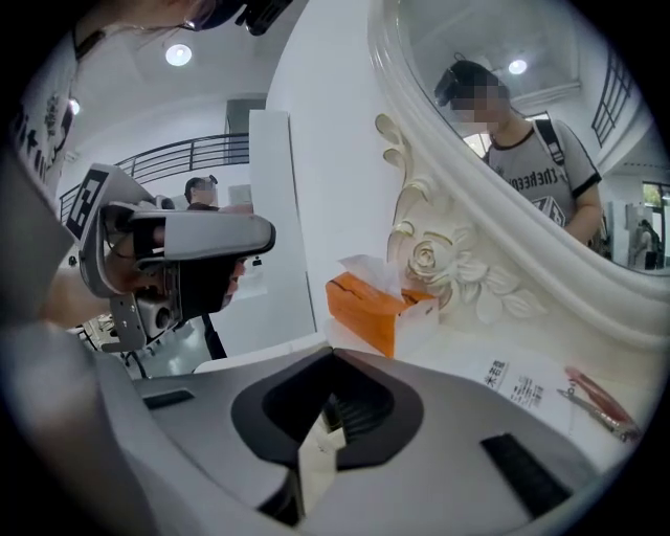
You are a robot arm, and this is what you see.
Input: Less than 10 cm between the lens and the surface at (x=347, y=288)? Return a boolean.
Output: false
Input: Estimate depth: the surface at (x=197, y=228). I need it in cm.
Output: The depth is 8.1 cm.
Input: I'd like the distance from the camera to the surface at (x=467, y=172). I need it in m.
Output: Around 0.114 m.
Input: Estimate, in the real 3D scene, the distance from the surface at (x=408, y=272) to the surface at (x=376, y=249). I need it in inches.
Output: They're about 4.0 in apart.
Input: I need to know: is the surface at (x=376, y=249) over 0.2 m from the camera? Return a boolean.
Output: true
